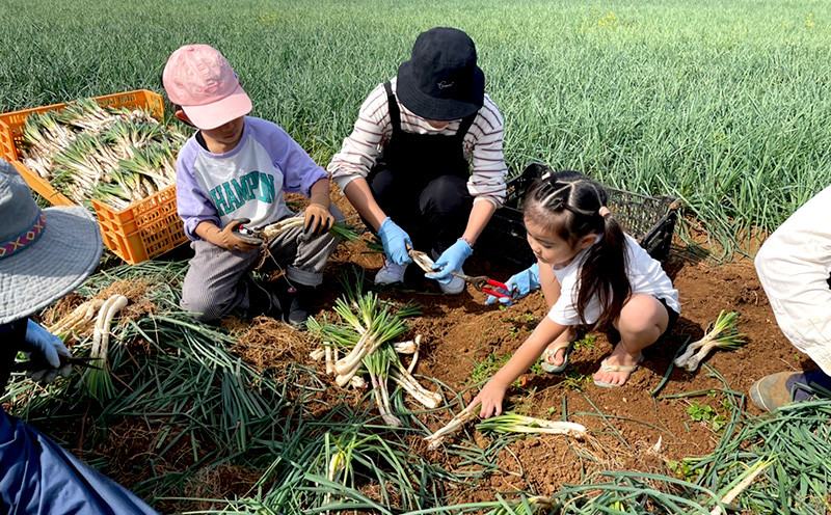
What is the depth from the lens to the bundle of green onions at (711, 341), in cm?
201.8
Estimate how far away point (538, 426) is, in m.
1.716
